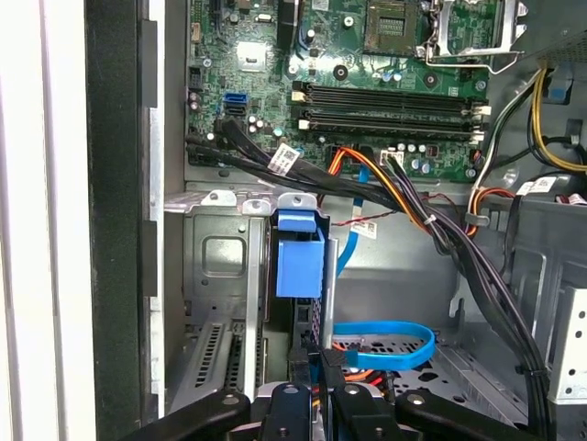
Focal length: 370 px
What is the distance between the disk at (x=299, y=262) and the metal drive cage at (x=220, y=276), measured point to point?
0.170 meters

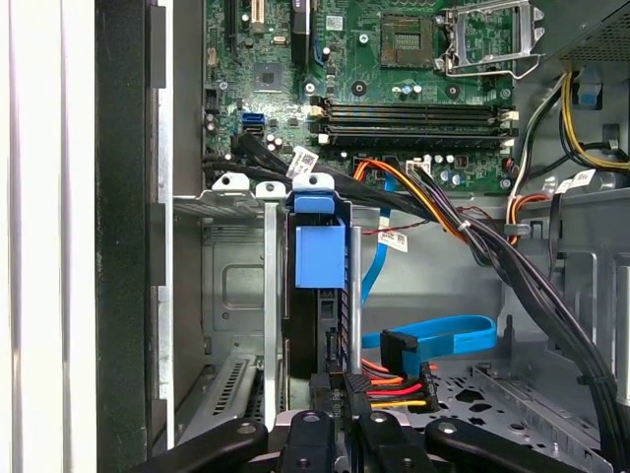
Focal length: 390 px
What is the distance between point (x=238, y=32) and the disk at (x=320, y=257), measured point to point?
0.226 meters

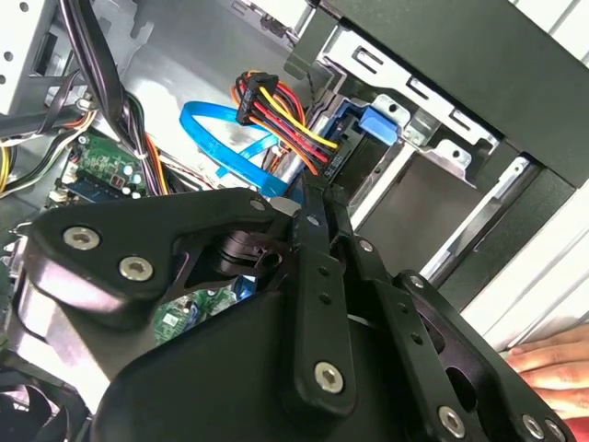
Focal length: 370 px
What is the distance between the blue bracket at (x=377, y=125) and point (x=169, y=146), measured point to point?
0.220 meters

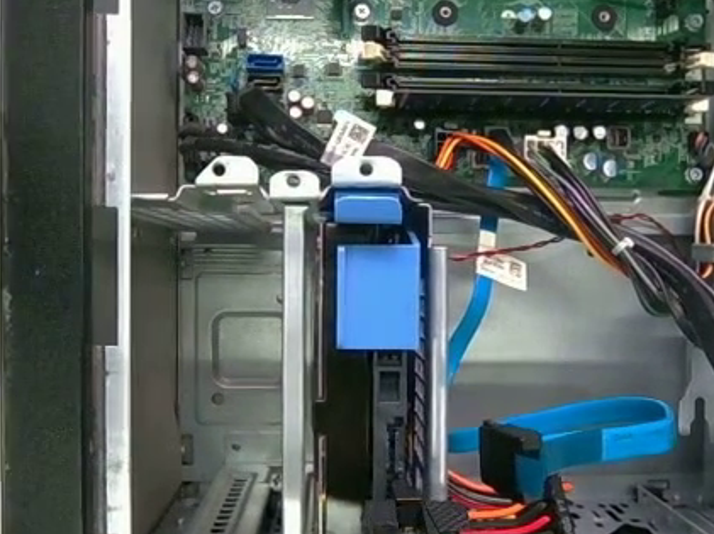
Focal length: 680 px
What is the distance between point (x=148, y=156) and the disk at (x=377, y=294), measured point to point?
0.128 meters

